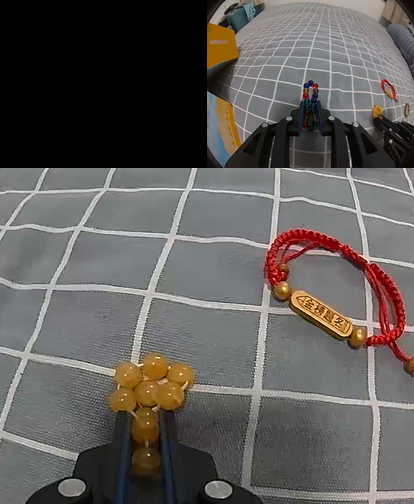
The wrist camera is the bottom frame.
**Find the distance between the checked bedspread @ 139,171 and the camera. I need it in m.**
The checked bedspread @ 139,171 sits 0.191 meters from the camera.

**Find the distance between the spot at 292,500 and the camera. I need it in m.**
The spot at 292,500 sits 0.110 meters from the camera.

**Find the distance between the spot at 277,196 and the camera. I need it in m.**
The spot at 277,196 sits 0.180 meters from the camera.

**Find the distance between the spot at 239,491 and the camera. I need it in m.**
The spot at 239,491 sits 0.076 meters from the camera.

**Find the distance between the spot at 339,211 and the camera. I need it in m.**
The spot at 339,211 sits 0.176 meters from the camera.

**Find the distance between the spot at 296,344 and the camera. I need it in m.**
The spot at 296,344 sits 0.138 meters from the camera.

